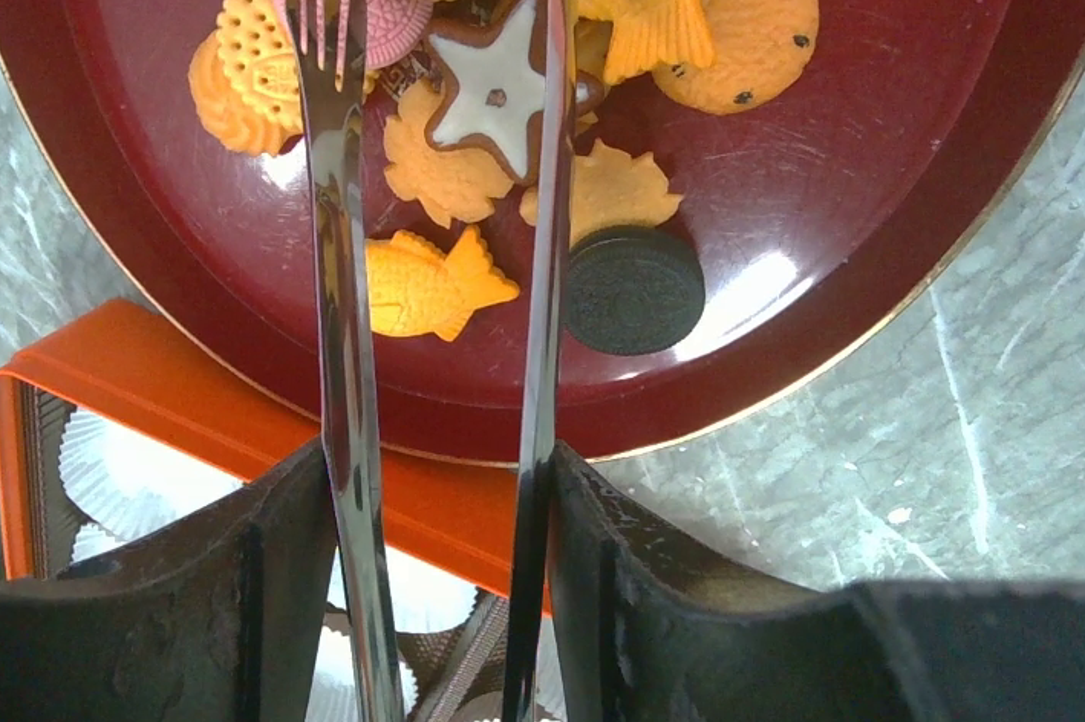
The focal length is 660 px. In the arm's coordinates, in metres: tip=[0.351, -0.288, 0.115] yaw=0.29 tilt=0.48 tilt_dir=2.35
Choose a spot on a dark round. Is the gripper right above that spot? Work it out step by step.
Dark round: pixel (634, 280)
Where the gripper would land: (512, 305)
Gap right in the image ≈ 0.039 m
Gap up in the image ≈ 0.018 m
Image right, in the arm's axes = (cos(yaw), sin(yaw)) = (cos(0.29), sin(0.29)) = (0.958, 0.286)
Image up, in the arm's axes = (-sin(yaw), cos(yaw)) = (-0.286, 0.958)
Move = gap right × image right + gap up × image up = 0.039 × (0.958, 0.286) + 0.018 × (-0.286, 0.958) = (0.032, 0.028) m
Goal = tip + move = (0.351, -0.288) + (0.032, 0.028) = (0.383, -0.260) m
Length of the move = √(0.032² + 0.028²) = 0.043 m
Lined up (within 0.02 m)? 0.043 ≥ 0.02, so no
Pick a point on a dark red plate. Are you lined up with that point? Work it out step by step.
Dark red plate: pixel (840, 181)
Where the gripper would land: (512, 305)
Gap right in the image ≈ 0.093 m
Gap up in the image ≈ 0.046 m
Image right, in the arm's axes = (cos(yaw), sin(yaw)) = (cos(0.29), sin(0.29)) = (0.958, 0.286)
Image up, in the arm's axes = (-sin(yaw), cos(yaw)) = (-0.286, 0.958)
Move = gap right × image right + gap up × image up = 0.093 × (0.958, 0.286) + 0.046 × (-0.286, 0.958) = (0.076, 0.071) m
Goal = tip + move = (0.351, -0.288) + (0.076, 0.071) = (0.427, -0.217) m
Length of the move = √(0.076² + 0.071²) = 0.104 m
Lined up (within 0.02 m)? 0.104 ≥ 0.02, so no
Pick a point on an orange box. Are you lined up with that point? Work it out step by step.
Orange box: pixel (115, 364)
Where the gripper would land: (512, 305)
Gap right in the image ≈ -0.149 m
Gap up in the image ≈ -0.032 m
Image right, in the arm's axes = (cos(yaw), sin(yaw)) = (cos(0.29), sin(0.29)) = (0.958, 0.286)
Image up, in the arm's axes = (-sin(yaw), cos(yaw)) = (-0.286, 0.958)
Move = gap right × image right + gap up × image up = -0.149 × (0.958, 0.286) + (-0.032) × (-0.286, 0.958) = (-0.134, -0.073) m
Goal = tip + move = (0.351, -0.288) + (-0.134, -0.073) = (0.217, -0.361) m
Length of the move = √((-0.134)² + (-0.073)²) = 0.153 m
Lined up (within 0.02 m)? 0.153 ≥ 0.02, so no
